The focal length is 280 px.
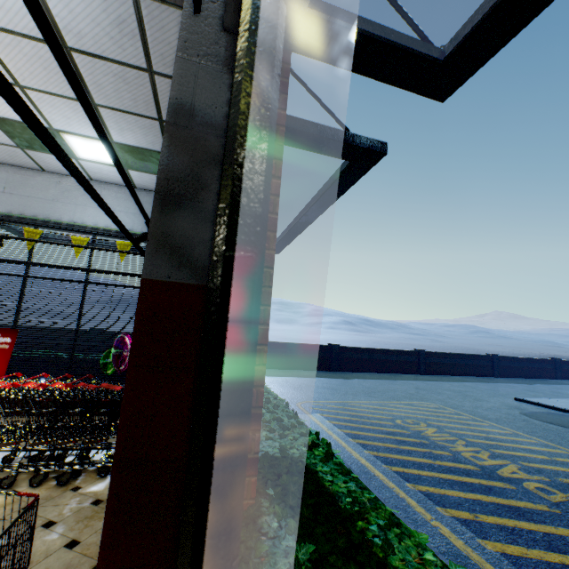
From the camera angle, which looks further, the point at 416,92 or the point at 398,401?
the point at 398,401

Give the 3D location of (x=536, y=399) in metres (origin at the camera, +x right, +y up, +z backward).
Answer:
(10.08, -4.60, -11.38)

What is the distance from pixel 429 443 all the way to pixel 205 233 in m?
6.72

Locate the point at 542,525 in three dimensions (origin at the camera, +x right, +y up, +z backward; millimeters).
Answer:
(3170, -2963, -3492)

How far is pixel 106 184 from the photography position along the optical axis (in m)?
6.45

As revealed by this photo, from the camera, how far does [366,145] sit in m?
2.85

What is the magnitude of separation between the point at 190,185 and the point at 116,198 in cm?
603

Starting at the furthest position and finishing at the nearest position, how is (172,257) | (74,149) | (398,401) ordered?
1. (398,401)
2. (74,149)
3. (172,257)

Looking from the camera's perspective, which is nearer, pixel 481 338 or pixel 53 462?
pixel 53 462

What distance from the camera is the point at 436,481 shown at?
173 inches

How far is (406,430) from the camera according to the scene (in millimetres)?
6719

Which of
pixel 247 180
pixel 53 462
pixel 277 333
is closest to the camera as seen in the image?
pixel 247 180

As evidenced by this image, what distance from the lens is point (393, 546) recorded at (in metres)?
1.26

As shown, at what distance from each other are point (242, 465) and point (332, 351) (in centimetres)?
1645

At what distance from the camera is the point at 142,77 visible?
3574 mm

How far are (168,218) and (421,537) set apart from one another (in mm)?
2036

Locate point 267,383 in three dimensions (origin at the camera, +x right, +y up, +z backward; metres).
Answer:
(-0.68, -3.90, -11.20)

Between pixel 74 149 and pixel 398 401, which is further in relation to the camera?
pixel 398 401

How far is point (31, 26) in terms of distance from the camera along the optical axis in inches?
119

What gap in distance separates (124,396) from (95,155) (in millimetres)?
5707

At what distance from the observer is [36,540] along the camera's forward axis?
255cm

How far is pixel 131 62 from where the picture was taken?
3375mm

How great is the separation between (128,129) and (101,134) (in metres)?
3.17
